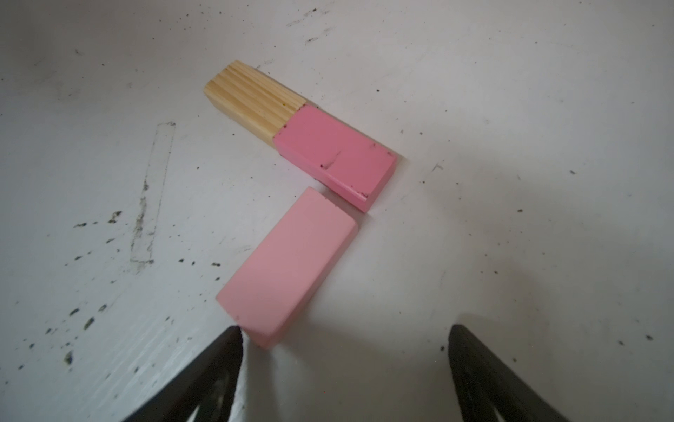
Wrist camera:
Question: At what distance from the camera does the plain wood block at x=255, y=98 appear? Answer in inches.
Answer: about 5.5 in

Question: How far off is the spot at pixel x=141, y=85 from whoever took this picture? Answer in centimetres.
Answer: about 16.5 cm

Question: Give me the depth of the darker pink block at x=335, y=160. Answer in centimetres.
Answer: about 12.2 cm

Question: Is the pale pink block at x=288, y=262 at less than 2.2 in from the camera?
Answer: no

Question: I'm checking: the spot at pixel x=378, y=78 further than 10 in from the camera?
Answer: no

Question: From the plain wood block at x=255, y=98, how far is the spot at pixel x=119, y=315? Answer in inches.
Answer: about 4.8 in

